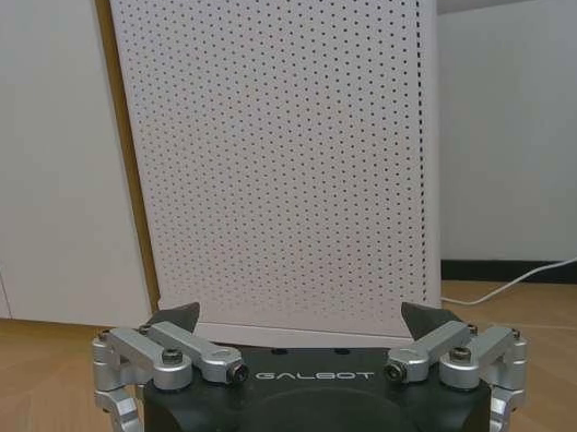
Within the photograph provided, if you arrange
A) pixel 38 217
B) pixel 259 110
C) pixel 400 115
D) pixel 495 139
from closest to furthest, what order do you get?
1. pixel 400 115
2. pixel 259 110
3. pixel 38 217
4. pixel 495 139

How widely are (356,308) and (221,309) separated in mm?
265

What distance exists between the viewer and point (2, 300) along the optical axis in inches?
39.64

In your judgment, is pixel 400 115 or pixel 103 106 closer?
pixel 400 115

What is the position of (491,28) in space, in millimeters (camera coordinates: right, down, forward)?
(467, -432, 988)

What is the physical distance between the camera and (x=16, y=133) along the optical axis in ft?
2.822

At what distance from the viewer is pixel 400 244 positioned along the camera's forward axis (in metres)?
0.692

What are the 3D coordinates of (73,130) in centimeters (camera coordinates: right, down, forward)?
(-41.5, -16.6, 81.6)

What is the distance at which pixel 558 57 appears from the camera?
964mm

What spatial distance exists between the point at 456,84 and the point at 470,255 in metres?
0.443

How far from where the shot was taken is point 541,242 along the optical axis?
1.081 m

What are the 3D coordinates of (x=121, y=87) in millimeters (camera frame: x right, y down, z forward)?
(-306, -236, 778)

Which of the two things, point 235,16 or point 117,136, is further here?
point 117,136

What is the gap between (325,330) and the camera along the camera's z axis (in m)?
0.773

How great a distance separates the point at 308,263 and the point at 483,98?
633mm

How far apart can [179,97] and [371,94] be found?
328mm

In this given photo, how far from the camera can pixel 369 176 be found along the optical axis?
2.219 feet

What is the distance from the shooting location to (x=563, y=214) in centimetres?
104.9

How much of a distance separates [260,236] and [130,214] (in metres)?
0.270

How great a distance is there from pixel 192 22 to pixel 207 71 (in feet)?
0.265

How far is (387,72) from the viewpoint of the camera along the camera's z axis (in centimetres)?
62.9

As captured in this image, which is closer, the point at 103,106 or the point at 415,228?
the point at 415,228

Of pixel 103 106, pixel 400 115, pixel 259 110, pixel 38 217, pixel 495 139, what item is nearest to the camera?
pixel 400 115
